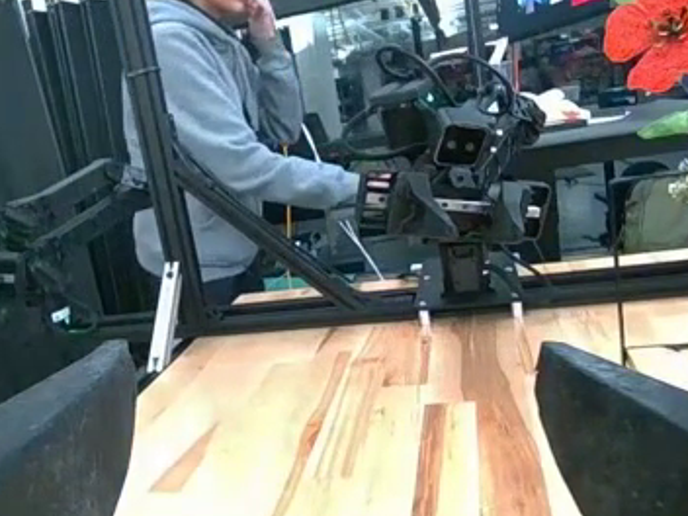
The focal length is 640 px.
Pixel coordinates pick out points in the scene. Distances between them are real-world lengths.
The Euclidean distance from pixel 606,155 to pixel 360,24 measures 100.2 in.
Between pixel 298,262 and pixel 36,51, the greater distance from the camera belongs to pixel 36,51.
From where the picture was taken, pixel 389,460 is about 19.6 in away.
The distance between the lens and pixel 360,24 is 135.2 in.
